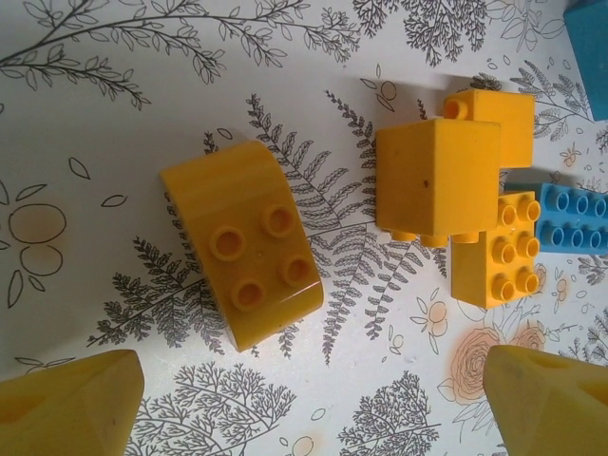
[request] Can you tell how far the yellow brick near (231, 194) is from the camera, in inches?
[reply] 4.1in
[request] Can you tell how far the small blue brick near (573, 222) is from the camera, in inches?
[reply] 7.0in
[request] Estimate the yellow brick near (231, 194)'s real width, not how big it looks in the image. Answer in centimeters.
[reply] 3.0cm
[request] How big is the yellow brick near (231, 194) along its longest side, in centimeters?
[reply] 5.8cm
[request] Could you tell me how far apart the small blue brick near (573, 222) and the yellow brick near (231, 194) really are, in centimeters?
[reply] 16.8cm
